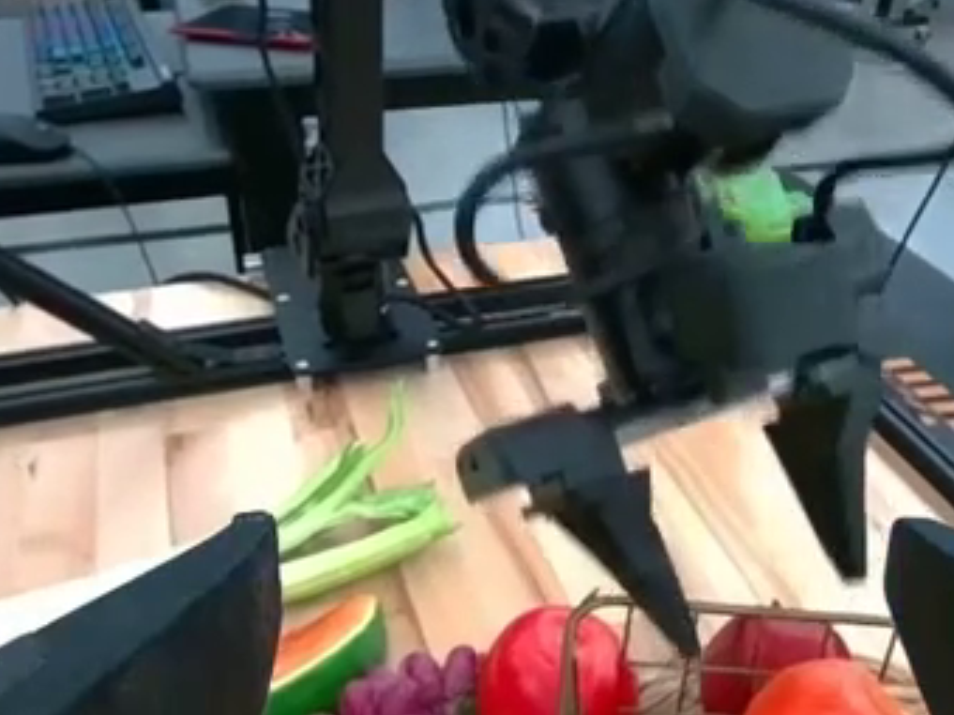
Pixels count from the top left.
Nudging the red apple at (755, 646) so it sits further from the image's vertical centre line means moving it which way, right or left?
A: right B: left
A
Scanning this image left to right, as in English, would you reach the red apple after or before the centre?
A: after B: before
A
